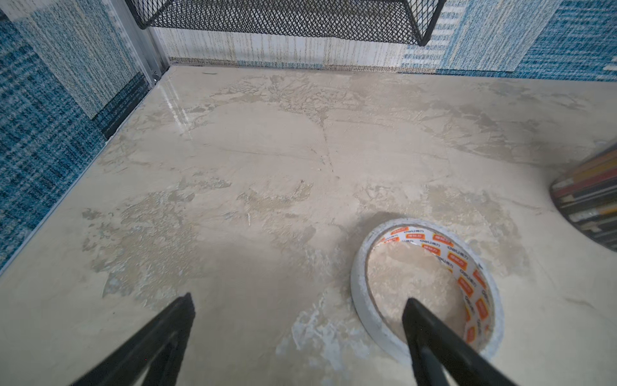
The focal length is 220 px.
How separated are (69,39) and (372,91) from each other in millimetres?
401

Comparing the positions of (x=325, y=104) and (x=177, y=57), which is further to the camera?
(x=177, y=57)

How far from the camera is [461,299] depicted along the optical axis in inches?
6.23

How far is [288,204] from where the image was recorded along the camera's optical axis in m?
0.207

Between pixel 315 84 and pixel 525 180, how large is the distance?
274mm

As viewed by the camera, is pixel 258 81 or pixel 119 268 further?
pixel 258 81

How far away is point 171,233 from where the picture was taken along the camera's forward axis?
19.0 cm

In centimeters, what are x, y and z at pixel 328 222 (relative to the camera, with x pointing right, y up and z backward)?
(2.9, -3.1, -19.5)

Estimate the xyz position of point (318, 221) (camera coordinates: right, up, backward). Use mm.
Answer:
(20, -30, -196)

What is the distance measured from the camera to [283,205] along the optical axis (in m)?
0.206

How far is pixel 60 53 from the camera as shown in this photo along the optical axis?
10.22 inches

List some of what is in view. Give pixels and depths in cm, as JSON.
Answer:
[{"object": "white tape roll", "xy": [360, 287], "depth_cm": 14.1}]

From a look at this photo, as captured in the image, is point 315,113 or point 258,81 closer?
point 315,113

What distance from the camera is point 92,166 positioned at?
0.234m

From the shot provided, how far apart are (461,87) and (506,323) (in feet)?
1.008

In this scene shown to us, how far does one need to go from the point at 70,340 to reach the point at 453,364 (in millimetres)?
219

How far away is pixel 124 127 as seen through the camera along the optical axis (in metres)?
0.271

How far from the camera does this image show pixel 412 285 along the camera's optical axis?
164mm
